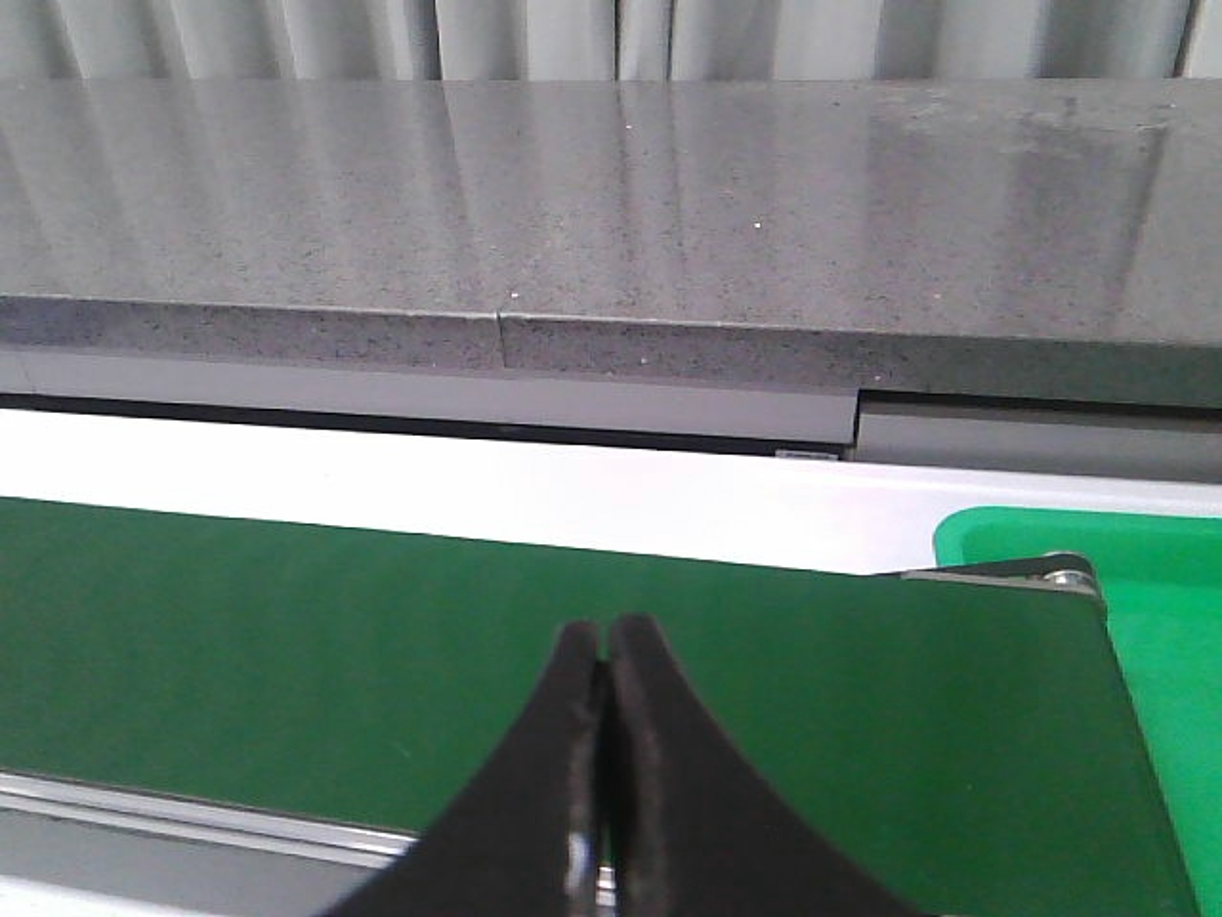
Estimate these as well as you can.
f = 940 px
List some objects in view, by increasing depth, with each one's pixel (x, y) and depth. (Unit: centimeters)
- dark green board: [978, 751], 32.7 cm
- bright green tray: [1159, 577], 48.6 cm
- gray stone slab: [1043, 237], 65.4 cm

